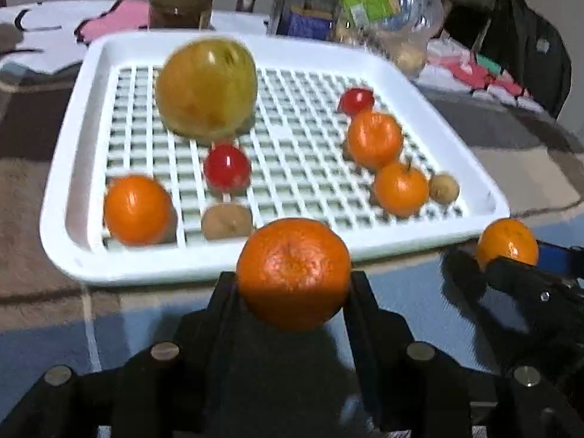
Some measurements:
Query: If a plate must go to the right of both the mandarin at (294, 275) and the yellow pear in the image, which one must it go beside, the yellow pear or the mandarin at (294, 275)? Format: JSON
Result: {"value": "the mandarin"}
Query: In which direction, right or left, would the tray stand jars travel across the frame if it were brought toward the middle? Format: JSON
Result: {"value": "right"}
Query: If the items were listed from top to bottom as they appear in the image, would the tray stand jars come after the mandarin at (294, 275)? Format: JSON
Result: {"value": "no"}
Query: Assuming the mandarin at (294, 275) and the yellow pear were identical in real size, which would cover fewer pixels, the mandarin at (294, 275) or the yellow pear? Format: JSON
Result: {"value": "the yellow pear"}
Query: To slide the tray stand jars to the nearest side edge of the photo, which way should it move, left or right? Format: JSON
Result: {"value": "left"}
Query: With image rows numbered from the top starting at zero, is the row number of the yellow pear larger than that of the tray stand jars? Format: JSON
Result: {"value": "yes"}
